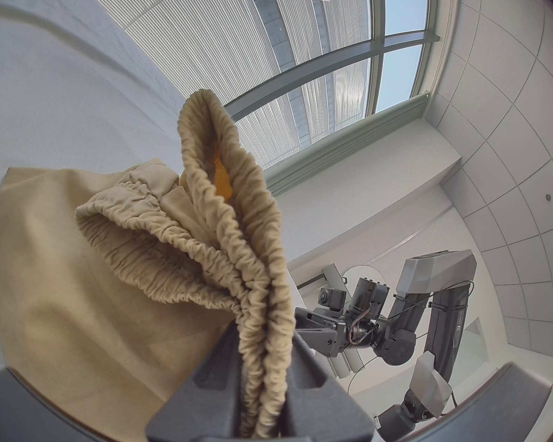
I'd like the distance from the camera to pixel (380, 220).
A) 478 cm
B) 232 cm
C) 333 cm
B)
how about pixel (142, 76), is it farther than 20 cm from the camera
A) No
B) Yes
B)
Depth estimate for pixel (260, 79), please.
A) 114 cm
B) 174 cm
A)
